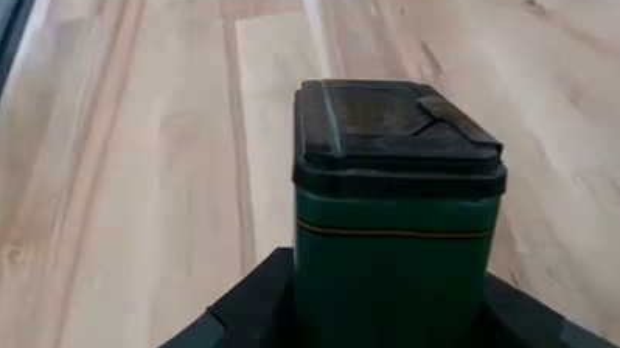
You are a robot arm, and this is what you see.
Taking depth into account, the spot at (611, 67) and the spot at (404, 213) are 232 mm apart.
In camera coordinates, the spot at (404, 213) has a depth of 70 mm.
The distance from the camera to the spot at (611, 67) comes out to 248 mm.
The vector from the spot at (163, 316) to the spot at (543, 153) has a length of 174 mm.
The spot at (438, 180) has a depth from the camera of 69 mm.
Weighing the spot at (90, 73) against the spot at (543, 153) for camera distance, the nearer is the spot at (543, 153).
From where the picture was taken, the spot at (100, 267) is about 213 mm away.
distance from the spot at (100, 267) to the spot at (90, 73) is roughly 137 mm
